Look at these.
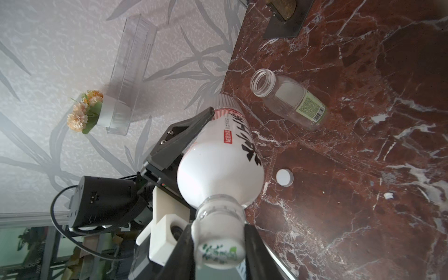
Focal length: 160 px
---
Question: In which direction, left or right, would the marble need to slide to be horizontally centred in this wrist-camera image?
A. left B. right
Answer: A.

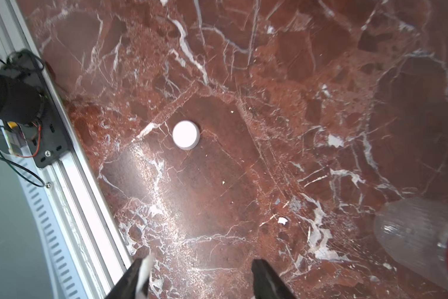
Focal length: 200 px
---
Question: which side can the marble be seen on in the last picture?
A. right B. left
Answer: A.

